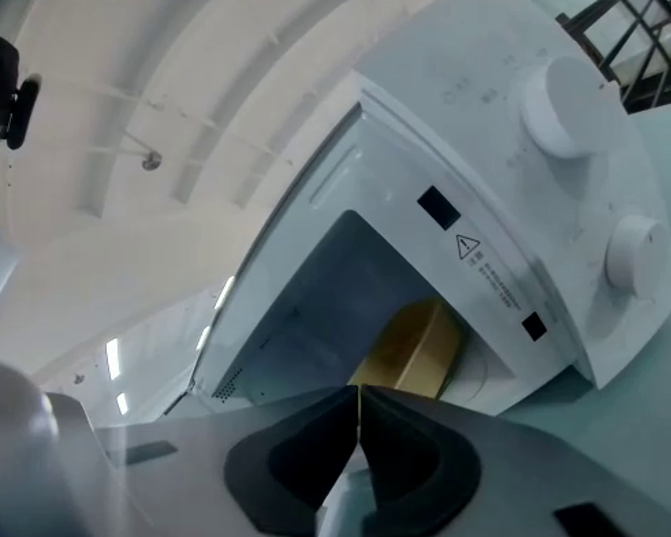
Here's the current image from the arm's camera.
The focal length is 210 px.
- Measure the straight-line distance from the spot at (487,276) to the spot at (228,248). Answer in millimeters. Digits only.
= 3539
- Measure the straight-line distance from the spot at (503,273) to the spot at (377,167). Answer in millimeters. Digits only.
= 92
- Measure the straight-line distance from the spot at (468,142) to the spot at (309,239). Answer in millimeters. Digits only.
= 93
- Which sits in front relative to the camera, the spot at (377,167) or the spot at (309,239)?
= spot at (377,167)
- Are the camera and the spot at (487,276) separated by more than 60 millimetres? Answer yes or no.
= Yes.
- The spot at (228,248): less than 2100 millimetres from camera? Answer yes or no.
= No.
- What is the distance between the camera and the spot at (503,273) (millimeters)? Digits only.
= 96
